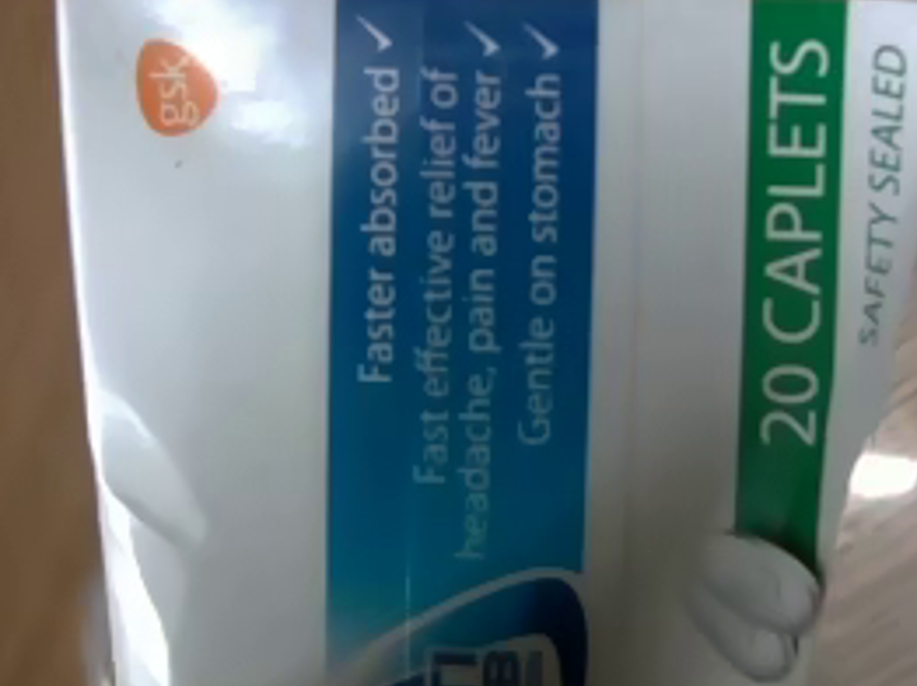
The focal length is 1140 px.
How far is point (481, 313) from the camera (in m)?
0.067
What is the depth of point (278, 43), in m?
0.065
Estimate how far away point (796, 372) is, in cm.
6.7
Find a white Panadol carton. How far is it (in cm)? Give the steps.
Location: (498, 222)
Opposite edges: (100, 460), (841, 496)
Apparent size = sqrt((841 - 100)**2 + (496 - 460)**2) = 742 px
Real size ~ 4.4 cm
Depth = focal length * real size / apparent size = 1140 * 4.4 / 742 = 6.8 cm
